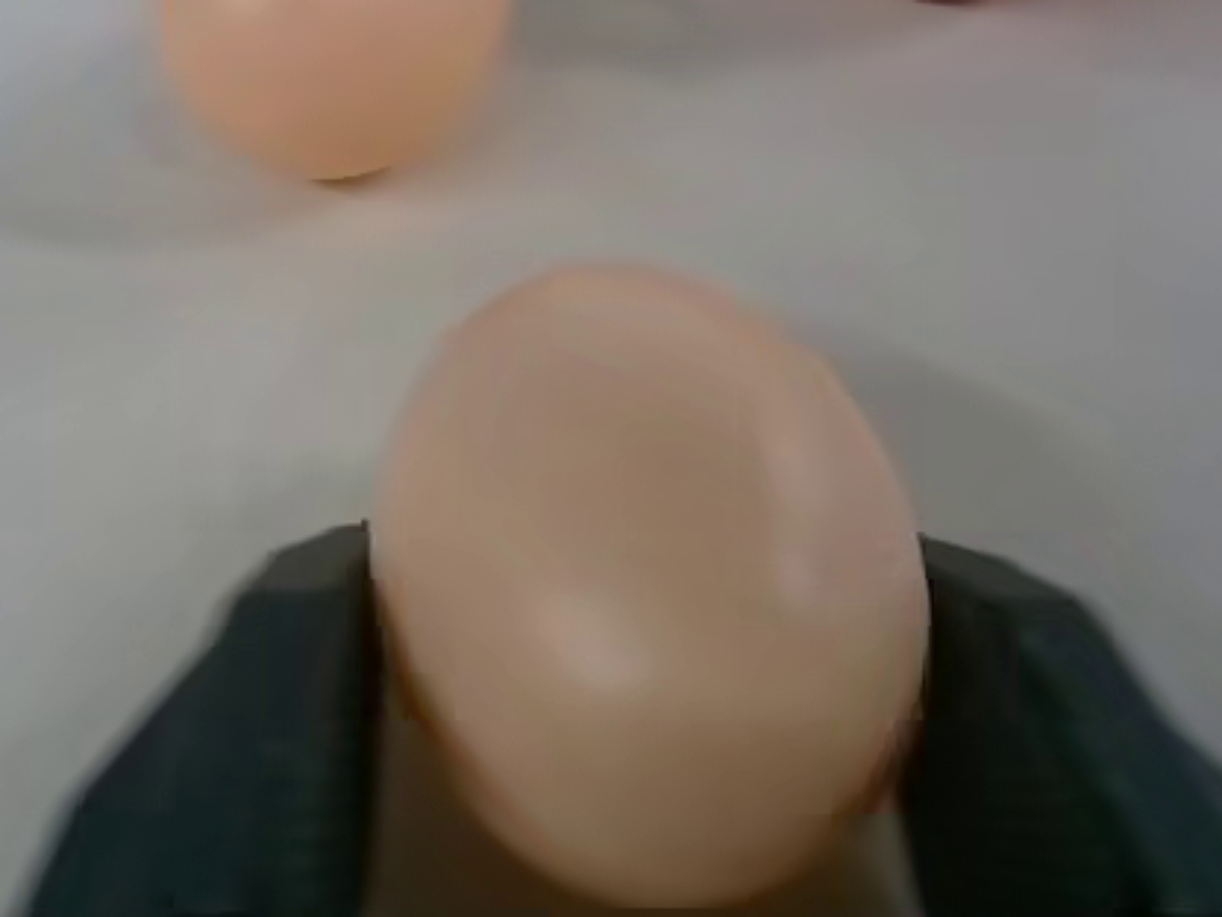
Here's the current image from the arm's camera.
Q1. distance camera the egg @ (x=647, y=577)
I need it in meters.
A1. Depth: 0.08 meters.

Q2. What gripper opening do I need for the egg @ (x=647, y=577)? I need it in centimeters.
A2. roughly 4 centimeters

